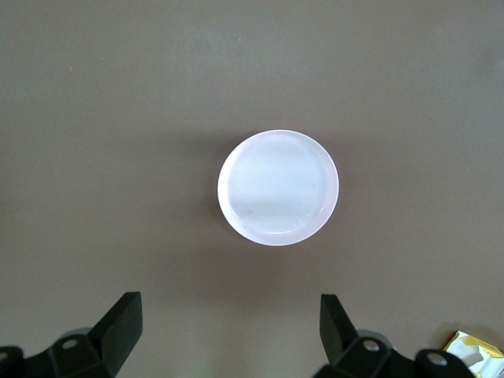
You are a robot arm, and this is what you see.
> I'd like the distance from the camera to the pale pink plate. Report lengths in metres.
0.479
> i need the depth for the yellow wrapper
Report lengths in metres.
0.569
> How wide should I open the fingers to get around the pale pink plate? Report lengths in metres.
0.186
